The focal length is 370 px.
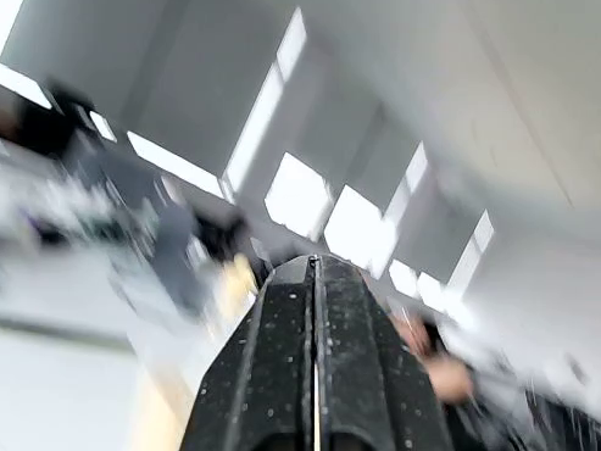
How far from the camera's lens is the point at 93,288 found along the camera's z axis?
2.649 ft

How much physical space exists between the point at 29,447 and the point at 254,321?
46.3cm

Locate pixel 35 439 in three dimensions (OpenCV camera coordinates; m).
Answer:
(-0.281, 0.227, 0.387)

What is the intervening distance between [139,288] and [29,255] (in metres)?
0.234

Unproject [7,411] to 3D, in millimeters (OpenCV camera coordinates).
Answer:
(-323, 205, 403)

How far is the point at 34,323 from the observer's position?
583 mm

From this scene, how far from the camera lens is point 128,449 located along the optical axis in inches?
17.11

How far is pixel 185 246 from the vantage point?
908mm

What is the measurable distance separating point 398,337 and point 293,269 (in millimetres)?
26

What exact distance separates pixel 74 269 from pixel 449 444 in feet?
3.140

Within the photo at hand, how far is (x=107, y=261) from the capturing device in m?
0.990

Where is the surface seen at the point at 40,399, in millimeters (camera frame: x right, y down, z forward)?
(-314, 211, 444)

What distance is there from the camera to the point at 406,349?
0.196 ft

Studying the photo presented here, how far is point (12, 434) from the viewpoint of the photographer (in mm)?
379

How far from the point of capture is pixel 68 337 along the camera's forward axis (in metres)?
0.593

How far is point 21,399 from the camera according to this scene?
1.404ft
